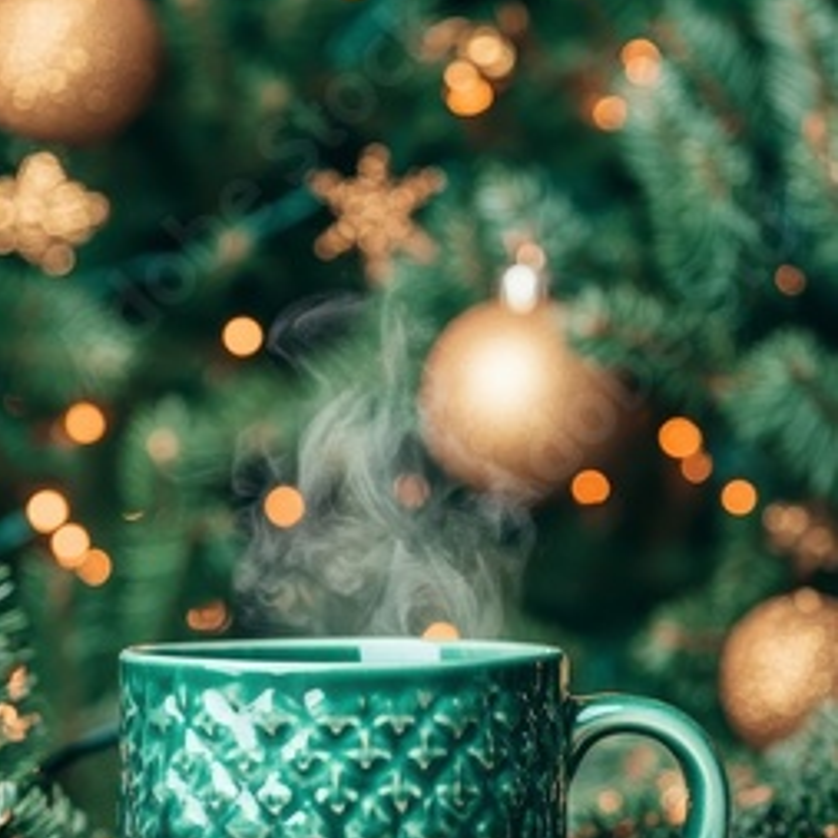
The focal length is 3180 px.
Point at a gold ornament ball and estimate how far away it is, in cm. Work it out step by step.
Location: (515, 402)
Edges: (435, 346), (597, 462)
Size in the image = √((597 − 435)² + (462 − 346)²) = 199 px
Actual size ≈ 5.9 cm
Distance from the camera = focal length × actual size / size in the image = 3180 × 5.9 / 199 = 94.3 cm
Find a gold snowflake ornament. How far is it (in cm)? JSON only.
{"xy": [41, 213], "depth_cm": 99.9}
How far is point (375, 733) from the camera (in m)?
0.58
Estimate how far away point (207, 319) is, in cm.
103.7
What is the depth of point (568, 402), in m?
0.95
